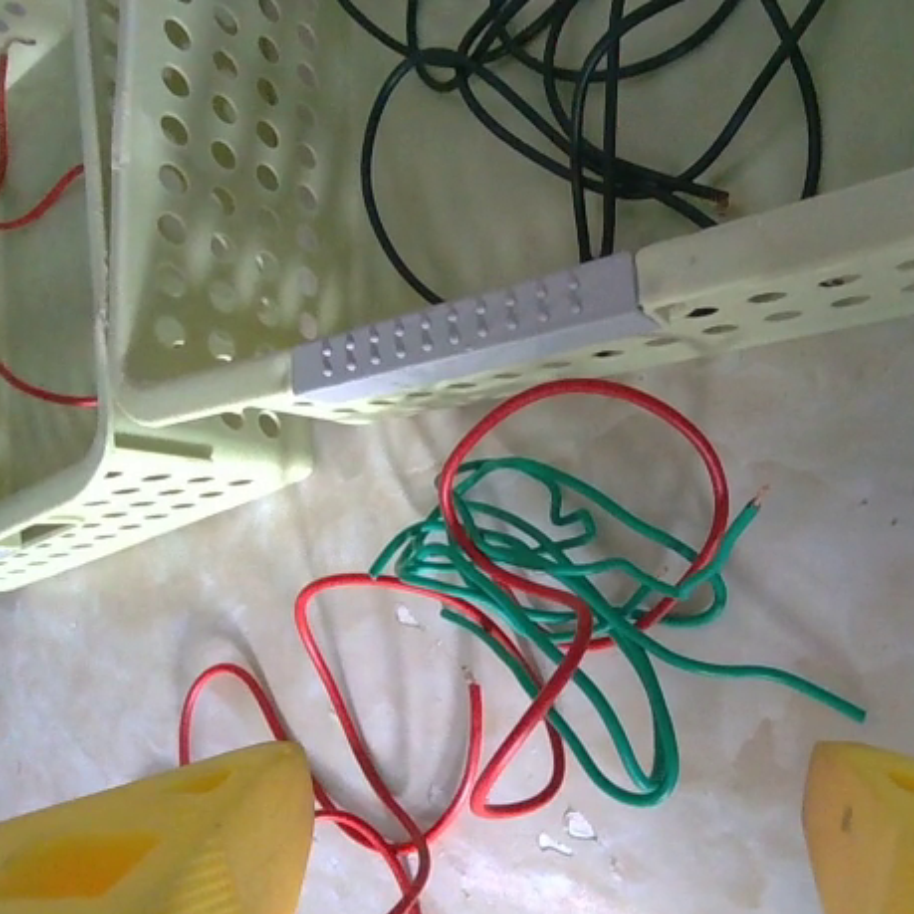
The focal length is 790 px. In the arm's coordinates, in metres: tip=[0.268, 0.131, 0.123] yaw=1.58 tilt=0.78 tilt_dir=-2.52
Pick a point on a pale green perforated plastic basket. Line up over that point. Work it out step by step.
Pale green perforated plastic basket: pixel (32, 488)
Where the gripper would land: (784, 694)
Gap right in the image ≈ -0.178 m
Gap up in the image ≈ 0.054 m
Image right, in the arm's axes = (cos(yaw), sin(yaw)) = (cos(1.58), sin(1.58)) = (-0.009, 1.000)
Image up, in the arm's axes = (-sin(yaw), cos(yaw)) = (-1.000, -0.009)
Move = gap right * image right + gap up * image up = -0.178 * (-0.009, 1.000) + 0.054 * (-1.000, -0.009) = (-0.052, -0.178) m
Goal = tip + move = (0.268, 0.131) + (-0.052, -0.178) = (0.216, -0.047) m
Length of the move = sqrt((-0.052)^2 + (-0.178)^2) = 0.185 m
Lined up before the move (within 0.02 m)? 0.185 >= 0.02, so no
